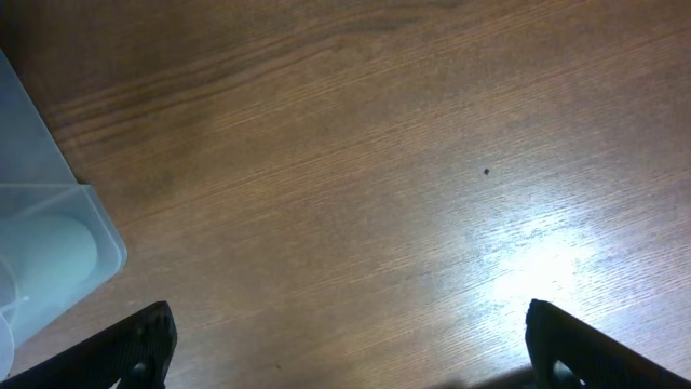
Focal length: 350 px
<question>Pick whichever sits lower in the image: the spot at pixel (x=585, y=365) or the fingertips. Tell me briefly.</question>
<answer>The spot at pixel (x=585, y=365) is lower in the image.</answer>
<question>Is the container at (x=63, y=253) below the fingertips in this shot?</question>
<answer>No.</answer>
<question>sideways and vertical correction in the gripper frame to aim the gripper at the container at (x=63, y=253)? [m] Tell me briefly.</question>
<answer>The gripper should go 0.215m to the left and 0.081m down.</answer>
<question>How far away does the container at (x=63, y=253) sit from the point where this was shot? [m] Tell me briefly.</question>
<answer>Close to 0.265m.</answer>
